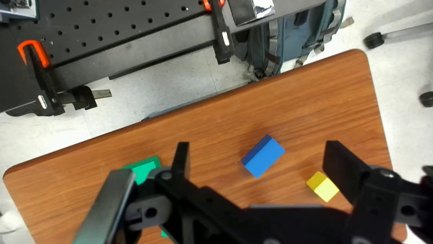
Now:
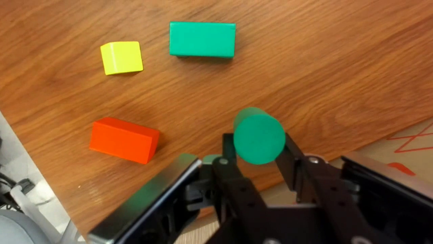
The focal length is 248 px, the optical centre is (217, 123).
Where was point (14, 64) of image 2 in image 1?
[53, 217]
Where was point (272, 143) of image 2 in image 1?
out of view
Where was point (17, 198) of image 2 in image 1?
out of view
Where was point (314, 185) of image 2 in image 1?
on the gripper
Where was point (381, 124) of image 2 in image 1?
out of view
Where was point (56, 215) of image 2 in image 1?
out of view
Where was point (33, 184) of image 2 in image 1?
out of view
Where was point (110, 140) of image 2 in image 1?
out of view
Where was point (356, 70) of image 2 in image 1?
out of view
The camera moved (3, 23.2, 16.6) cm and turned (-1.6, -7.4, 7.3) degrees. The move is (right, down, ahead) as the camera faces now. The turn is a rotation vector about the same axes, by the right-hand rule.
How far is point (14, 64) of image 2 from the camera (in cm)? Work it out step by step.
In image 1: (53, 217)
Lens distortion: small
With the camera's turn undone = (53, 217) rotated by (1.6, 7.4, -7.3) degrees = (108, 220)
Shift in y = 220 - 64 = 156 px
Pixels from centre = 220 - 123 = 97 px
Depth = (focal length × move down - pixels from centre × move ahead) / shift = (248 × 23.2 - 97 × 16.6) / 156 = (5753.6 - 1610.2) / 156 = 4143.4 / 156 = 26.6 cm
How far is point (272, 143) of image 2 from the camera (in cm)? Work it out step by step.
In image 1: out of view, so can't triangulate
Estimated depth ≈ 14.8 cm
